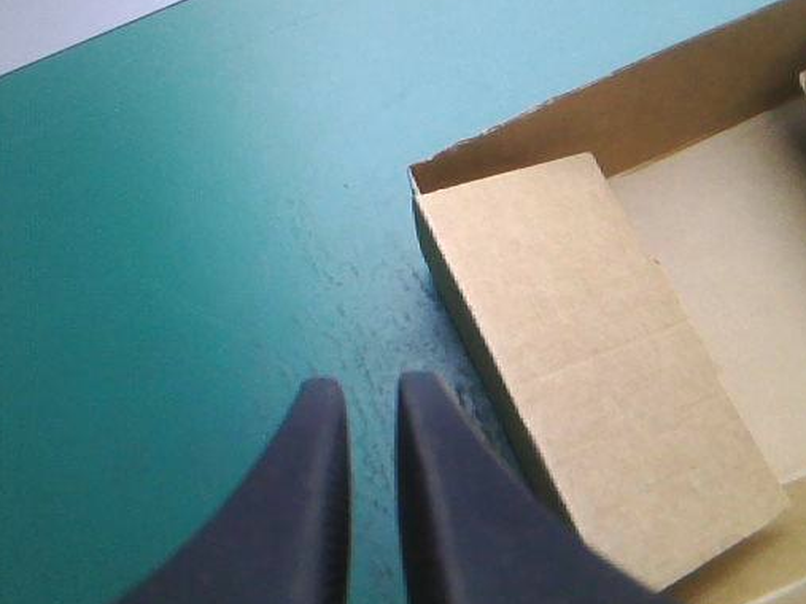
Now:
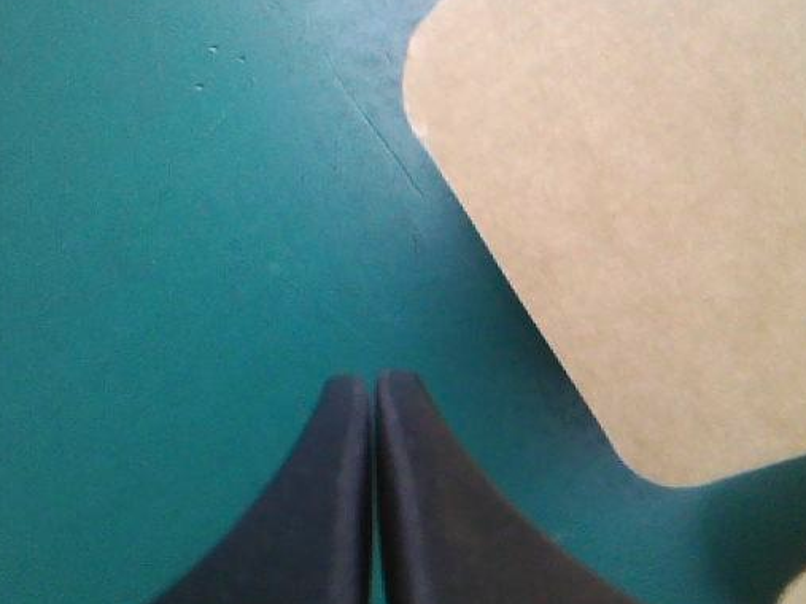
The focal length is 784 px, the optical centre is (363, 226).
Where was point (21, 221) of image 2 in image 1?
out of view
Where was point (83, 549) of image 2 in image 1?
out of view
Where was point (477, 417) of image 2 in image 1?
out of view
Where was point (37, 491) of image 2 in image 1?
out of view
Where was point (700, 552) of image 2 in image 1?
out of view
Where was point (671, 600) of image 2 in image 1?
out of view
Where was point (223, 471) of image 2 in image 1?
out of view
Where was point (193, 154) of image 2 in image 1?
out of view
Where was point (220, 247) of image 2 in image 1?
out of view
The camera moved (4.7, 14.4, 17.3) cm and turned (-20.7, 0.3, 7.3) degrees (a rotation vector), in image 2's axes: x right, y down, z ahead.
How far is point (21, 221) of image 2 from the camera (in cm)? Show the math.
In image 1: out of view, so can't triangulate
Estimated depth ≈ 27.2 cm
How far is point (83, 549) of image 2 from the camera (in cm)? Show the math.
In image 1: out of view, so can't triangulate
Estimated depth ≈ 26.9 cm
